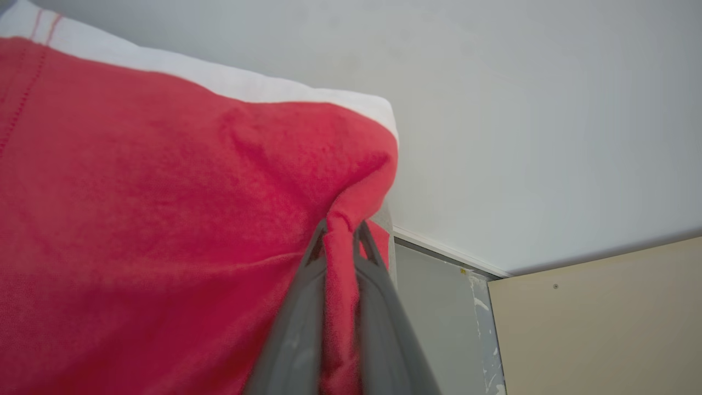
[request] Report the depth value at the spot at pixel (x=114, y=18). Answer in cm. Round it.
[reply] 29cm
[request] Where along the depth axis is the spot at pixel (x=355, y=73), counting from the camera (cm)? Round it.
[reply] 33cm
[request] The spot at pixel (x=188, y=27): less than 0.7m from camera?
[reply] yes
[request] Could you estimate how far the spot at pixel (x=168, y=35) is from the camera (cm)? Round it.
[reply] 31cm
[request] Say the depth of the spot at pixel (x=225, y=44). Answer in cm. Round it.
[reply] 32cm
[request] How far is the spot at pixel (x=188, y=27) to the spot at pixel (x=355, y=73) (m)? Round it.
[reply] 0.20m
